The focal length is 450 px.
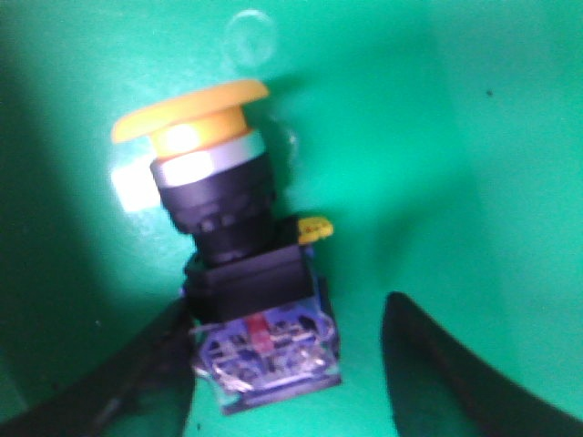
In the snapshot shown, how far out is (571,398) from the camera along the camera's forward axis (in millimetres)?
151

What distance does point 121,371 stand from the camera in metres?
0.08

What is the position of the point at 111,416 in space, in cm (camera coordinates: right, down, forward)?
(-2.7, 3.2, 7.0)

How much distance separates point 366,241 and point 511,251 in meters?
0.05

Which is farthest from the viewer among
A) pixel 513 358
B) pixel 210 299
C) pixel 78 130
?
pixel 513 358

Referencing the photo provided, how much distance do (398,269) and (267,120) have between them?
61 mm

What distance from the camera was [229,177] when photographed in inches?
3.89

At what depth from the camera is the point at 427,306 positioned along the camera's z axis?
0.14 m

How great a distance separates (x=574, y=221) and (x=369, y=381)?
0.08 meters

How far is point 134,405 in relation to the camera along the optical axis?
0.264 feet

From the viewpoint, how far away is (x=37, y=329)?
5.34 inches

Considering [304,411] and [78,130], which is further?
[304,411]

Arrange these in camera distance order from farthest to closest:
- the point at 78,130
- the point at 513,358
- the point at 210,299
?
1. the point at 513,358
2. the point at 78,130
3. the point at 210,299

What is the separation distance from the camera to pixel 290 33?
12.6 cm

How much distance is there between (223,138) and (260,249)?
2.8 cm

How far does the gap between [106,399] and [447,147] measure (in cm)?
11.0

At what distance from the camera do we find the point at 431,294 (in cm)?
14.2

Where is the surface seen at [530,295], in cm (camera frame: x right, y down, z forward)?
(7.7, 2.8, 14.4)

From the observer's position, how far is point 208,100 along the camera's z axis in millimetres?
95

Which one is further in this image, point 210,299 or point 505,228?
point 505,228

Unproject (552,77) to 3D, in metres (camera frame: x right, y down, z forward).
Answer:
(0.077, -0.038, 0.132)

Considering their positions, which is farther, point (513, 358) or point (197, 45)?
point (513, 358)
